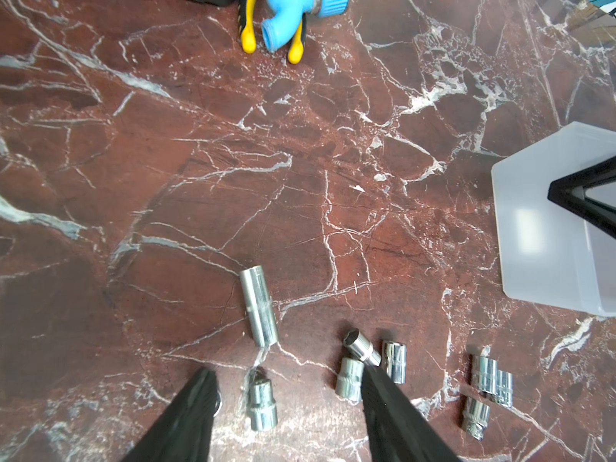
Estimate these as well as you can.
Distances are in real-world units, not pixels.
- Distance of point (327,63) relative to point (205,429)? No need to be exact.
- 10 in
- depth of point (564,273)
No need to be exact.
- 9 in
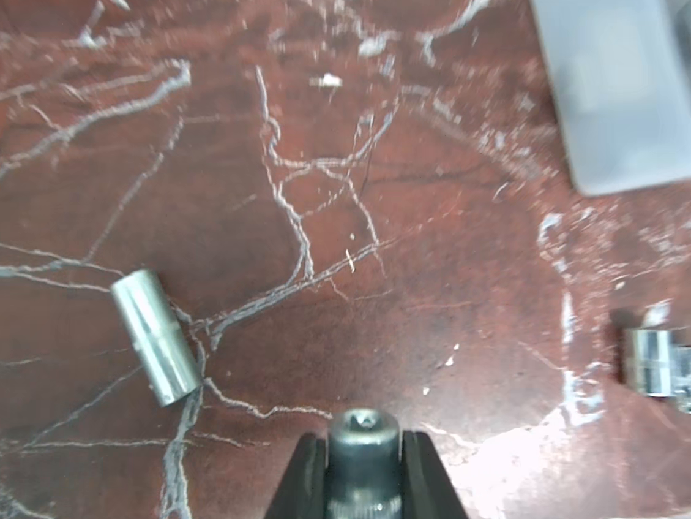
- Distance of point (199,62) relative to point (447,492)? No need to be exact.
- 7 in
- depth of point (674,320)
No need to be exact.
- 8 in
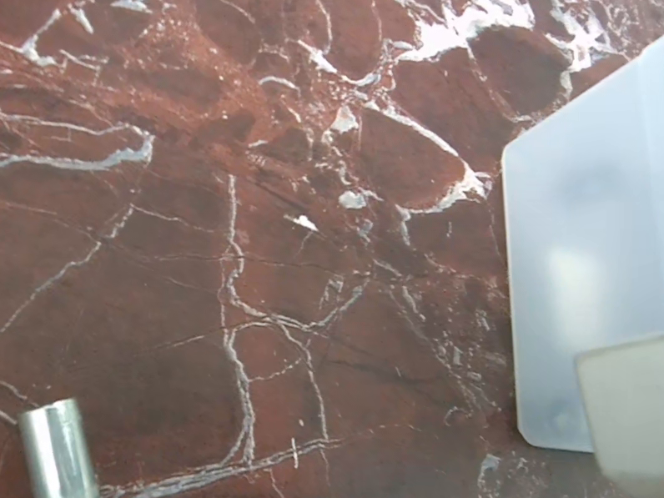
- Distance of point (39,24) relative to point (364,238)? No need to be exact.
- 5 in
- depth of point (357,89)
No need to be exact.
- 10 in
